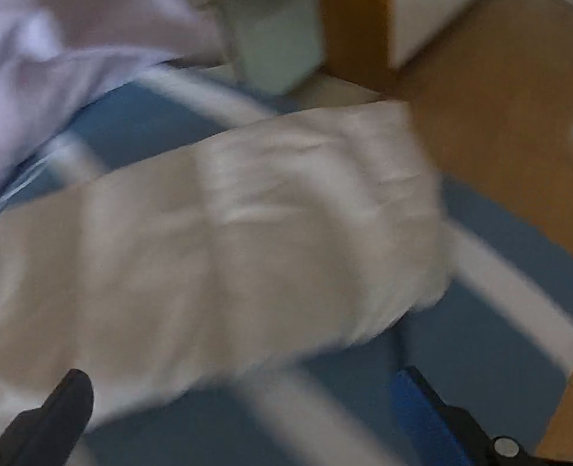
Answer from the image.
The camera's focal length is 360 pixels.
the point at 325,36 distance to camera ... 1241 millimeters
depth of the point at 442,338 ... 165 millimeters
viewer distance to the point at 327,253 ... 190 millimeters
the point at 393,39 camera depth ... 1120 millimeters
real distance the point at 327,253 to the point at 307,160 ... 66 millimeters
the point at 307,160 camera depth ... 225 millimeters
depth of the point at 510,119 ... 1195 millimeters
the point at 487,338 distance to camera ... 159 millimeters
